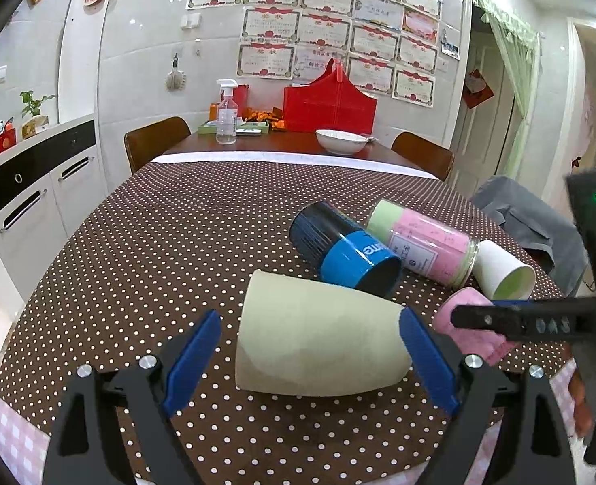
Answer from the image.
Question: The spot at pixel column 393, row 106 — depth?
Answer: 116.1 cm

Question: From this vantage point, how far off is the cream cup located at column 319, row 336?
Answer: 12.2 cm

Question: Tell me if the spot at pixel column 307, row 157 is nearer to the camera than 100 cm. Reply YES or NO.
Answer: YES

